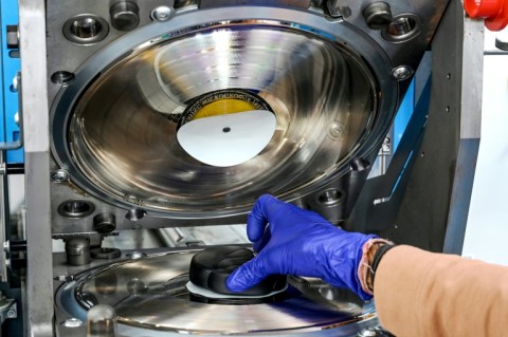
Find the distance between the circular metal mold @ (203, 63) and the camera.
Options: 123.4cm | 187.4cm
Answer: 123.4cm
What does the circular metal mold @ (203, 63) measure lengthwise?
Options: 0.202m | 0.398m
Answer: 0.398m
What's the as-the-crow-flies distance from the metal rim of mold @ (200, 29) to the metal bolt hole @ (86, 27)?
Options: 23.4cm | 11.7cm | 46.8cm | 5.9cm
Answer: 11.7cm
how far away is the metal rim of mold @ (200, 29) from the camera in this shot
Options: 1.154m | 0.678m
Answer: 1.154m
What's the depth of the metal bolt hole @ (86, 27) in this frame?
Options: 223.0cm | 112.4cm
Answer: 112.4cm
